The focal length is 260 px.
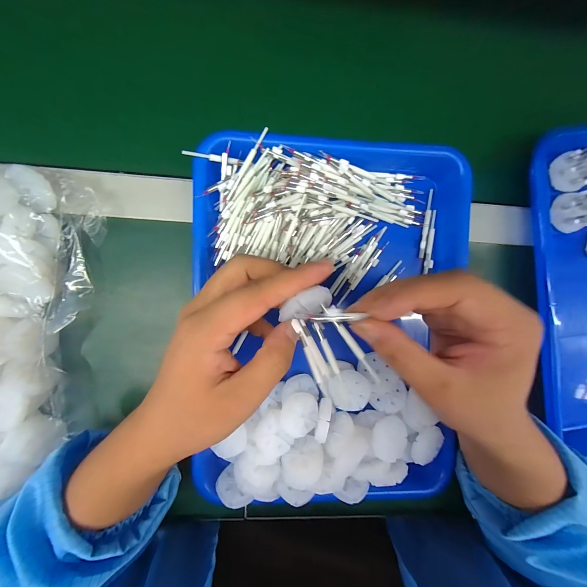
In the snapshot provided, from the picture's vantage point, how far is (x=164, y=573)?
0.213 m

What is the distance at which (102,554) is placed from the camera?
0.580 ft

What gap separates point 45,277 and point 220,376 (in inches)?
7.25

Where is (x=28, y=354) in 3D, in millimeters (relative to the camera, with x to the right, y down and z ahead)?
(-220, 51, 220)

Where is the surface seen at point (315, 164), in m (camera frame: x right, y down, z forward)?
(0.019, -0.112, 0.229)

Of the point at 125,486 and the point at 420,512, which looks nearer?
the point at 125,486

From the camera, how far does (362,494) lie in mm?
245

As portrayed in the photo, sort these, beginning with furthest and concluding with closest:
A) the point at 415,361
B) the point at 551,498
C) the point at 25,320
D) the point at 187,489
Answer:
1. the point at 187,489
2. the point at 25,320
3. the point at 551,498
4. the point at 415,361

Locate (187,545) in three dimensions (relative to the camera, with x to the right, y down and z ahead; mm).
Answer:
(-96, 226, 239)

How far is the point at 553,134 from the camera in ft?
0.782

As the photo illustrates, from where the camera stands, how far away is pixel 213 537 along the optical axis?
0.247 metres

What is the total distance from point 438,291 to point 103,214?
26.9cm

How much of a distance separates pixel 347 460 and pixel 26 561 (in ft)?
0.743

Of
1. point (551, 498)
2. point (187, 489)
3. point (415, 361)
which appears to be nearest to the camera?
point (415, 361)

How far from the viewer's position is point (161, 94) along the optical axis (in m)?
0.508

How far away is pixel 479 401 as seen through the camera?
6.10 inches

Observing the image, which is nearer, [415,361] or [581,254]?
[415,361]

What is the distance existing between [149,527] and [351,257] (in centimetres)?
28.0

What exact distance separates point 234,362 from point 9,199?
230mm

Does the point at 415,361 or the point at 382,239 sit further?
the point at 382,239

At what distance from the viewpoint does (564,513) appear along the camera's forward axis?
0.187m

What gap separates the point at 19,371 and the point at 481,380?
0.340 metres

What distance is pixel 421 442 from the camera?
0.249 meters
